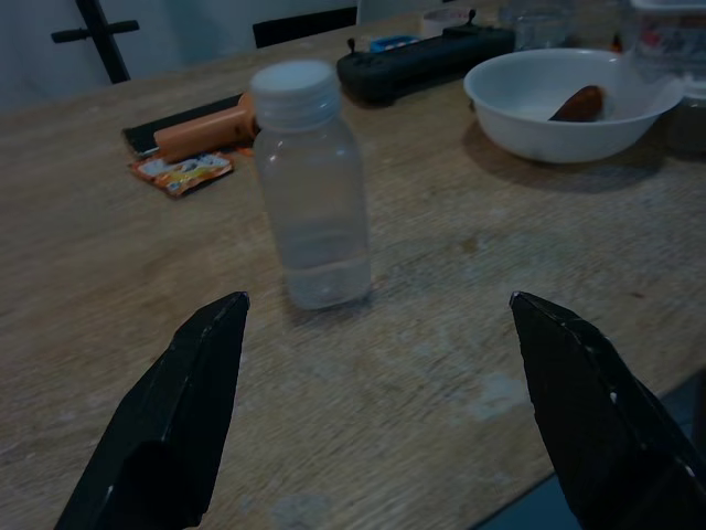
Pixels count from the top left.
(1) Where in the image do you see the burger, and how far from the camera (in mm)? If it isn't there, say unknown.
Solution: unknown
